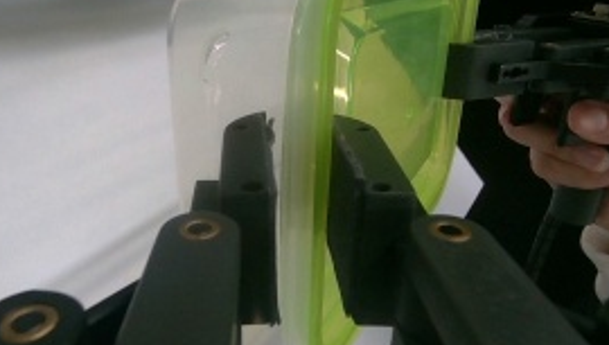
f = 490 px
Operator: In this photo, does the spot at pixel x=199, y=249 lie less than 5.3 cm from the point the shot was taken from? Format: JSON
Robot: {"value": false}
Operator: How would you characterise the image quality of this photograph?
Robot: The image is somewhat soft and grainy, with limited fine detail.
Operator: From this vantage point, how far off is the spot at pixel x=411, y=199? In cm, please. No need to be exact. Format: JSON
Robot: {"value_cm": 8}
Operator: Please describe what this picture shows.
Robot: Black gripper jaws are positioned on either side of the rims of a translucent whitish plastic piece and a bright yellow-green one, while a hand holds another black device at the right.
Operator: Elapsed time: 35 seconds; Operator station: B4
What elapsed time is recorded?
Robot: The recorded elapsed time is 35 seconds.
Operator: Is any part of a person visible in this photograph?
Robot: Yes, a hand.
Operator: How far away does the yellow-green lid at x=373, y=43 sit from the point where this was shot? In cm, please. No need to be exact. Format: JSON
Robot: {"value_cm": 18}
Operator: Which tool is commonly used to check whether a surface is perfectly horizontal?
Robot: A spirit level
Operator: Estimate how far from the lens the spot at pixel x=179, y=271 is. In cm, please. No need to be exact. Format: JSON
Robot: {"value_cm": 6}
